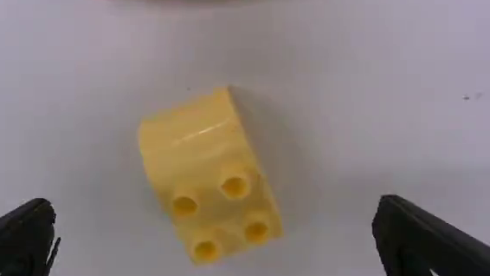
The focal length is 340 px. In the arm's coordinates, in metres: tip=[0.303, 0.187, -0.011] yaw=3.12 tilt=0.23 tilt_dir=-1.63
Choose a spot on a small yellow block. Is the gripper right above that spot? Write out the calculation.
Small yellow block: at (213, 180)
Spot straight below the gripper: (216, 210)
Error right in the picture ≈ -0.001 m
Error up in the picture ≈ 0.009 m
Picture right, in the arm's axes = (cos(yaw), sin(yaw)) = (cos(3.12), sin(3.12)) = (-1.000, 0.022)
Picture up, in the arm's axes = (-sin(yaw), cos(yaw)) = (-0.022, -1.000)
Move = error right × picture right + error up × picture up = -0.001 × (-1.000, 0.022) + 0.009 × (-0.022, -1.000) = (0.001, -0.009) m
Target = tip + move = (0.303, 0.187) + (0.001, -0.009) = (0.304, 0.178) m
Length of the move = √(0.001² + (-0.009)²) = 0.009 m
Lined up (within 0.02 m)? 0.009 < 0.02, so yes
